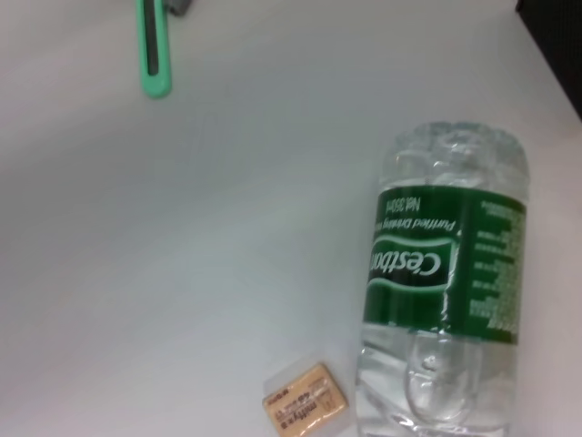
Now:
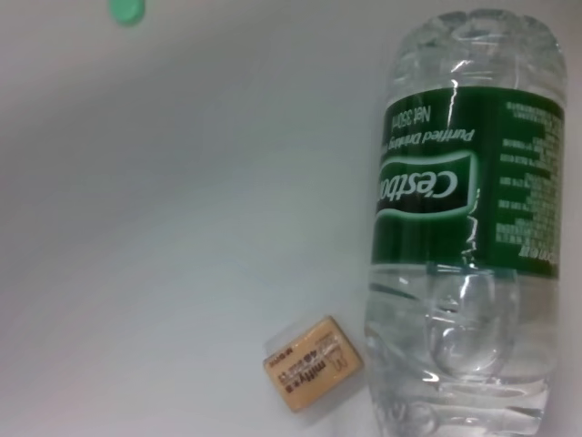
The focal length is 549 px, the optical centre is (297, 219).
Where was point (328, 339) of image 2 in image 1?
[320, 382]
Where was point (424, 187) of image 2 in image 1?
[412, 264]
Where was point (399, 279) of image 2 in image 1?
[386, 338]
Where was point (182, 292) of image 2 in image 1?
[193, 333]
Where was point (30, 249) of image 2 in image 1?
[59, 286]
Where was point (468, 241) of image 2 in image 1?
[442, 313]
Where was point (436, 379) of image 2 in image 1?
[411, 423]
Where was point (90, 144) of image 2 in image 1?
[119, 195]
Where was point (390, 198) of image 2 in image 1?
[383, 270]
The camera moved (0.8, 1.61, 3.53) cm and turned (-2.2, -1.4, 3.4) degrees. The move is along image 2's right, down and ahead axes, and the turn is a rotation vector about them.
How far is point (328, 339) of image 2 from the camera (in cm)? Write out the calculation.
In image 1: (320, 382)
Lens distortion: small
Without the rotation = (320, 382) rotated by (2.2, 1.4, -3.4) degrees = (342, 358)
Shift in y = 358 - 339 = 19 px
Pixels from centre = 358 - 219 = 139 px
Depth = (focal length · move down - pixels from centre · move ahead) / shift = (549 · 1.61 - 139 · 3.53) / 19 = (883.89 - 490.67) / 19 = 393.22 / 19 = 20.7 cm
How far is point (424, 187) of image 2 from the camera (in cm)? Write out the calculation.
In image 1: (412, 264)
Lens distortion: small
Without the rotation = (412, 264) rotated by (2.2, 1.4, -3.4) degrees = (428, 236)
Shift in y = 236 - 187 = 49 px
Pixels from centre = 236 - 219 = 17 px
Depth = (focal length · move down - pixels from centre · move ahead) / shift = (549 · 1.61 - 17 · 3.53) / 49 = (883.89 - 60.01) / 49 = 823.88 / 49 = 16.8 cm
